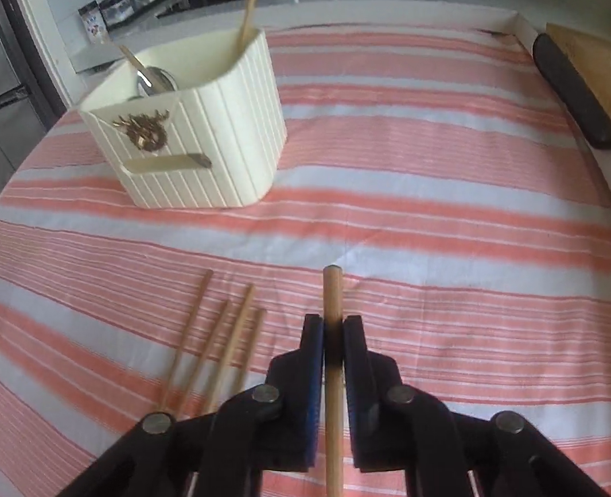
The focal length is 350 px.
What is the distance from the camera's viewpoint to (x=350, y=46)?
0.484 m

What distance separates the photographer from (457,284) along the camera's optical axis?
0.773ft

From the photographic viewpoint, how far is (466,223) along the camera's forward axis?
26.2cm

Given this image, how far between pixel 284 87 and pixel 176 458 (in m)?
0.449

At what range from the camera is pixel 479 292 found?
0.229m

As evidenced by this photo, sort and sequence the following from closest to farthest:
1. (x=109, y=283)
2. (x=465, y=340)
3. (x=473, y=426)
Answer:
1. (x=473, y=426)
2. (x=465, y=340)
3. (x=109, y=283)

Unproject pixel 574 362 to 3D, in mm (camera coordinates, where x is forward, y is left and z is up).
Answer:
(181, -182, -82)

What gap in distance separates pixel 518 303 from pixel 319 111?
0.952 ft

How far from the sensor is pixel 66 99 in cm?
70.9

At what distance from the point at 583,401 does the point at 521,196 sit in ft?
0.603

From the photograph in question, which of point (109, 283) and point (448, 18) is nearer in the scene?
point (109, 283)

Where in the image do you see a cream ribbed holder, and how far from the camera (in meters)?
(198, 133), 0.240 meters

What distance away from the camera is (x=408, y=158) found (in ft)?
1.020

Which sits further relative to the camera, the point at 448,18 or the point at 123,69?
the point at 448,18

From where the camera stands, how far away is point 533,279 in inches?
8.84

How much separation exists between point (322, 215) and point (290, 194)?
3.9 centimetres

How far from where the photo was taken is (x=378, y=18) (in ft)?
1.689

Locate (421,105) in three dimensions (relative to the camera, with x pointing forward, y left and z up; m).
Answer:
(0.359, -0.129, 0.161)
